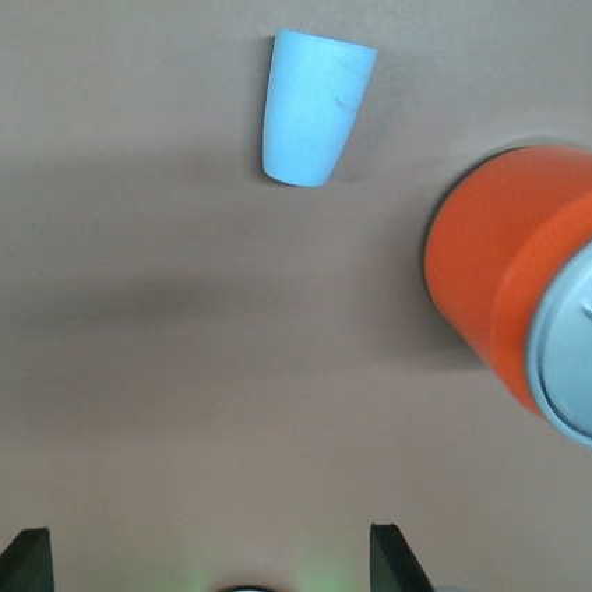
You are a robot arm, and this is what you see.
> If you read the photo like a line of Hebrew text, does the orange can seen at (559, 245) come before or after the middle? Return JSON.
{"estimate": "before"}
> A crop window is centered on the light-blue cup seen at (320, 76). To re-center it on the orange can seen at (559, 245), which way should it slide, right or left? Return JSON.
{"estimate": "right"}
